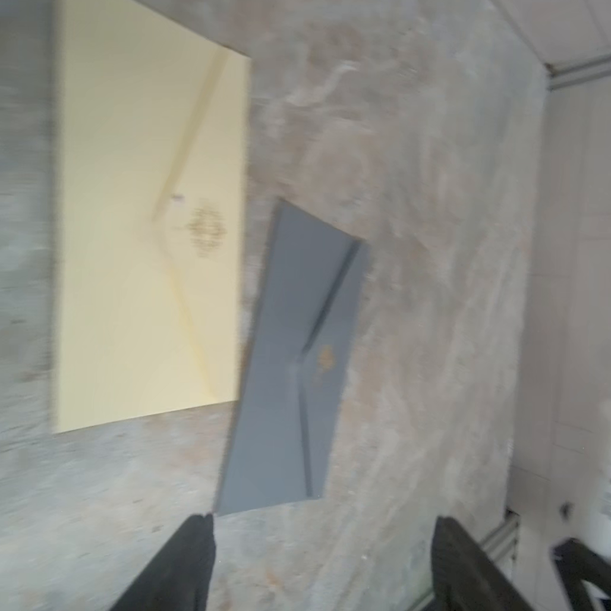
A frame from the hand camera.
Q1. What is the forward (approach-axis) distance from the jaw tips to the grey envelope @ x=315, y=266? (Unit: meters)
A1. About 0.248 m, forward only.

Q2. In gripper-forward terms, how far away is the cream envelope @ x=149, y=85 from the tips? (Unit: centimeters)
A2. 19.8 cm.

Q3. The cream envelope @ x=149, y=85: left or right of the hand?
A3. left

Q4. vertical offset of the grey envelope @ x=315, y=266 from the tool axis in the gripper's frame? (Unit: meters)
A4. Move the gripper 0.033 m down.

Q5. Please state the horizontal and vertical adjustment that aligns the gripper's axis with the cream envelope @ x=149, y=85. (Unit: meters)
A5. You'd move 0.096 m left and 0.091 m up.

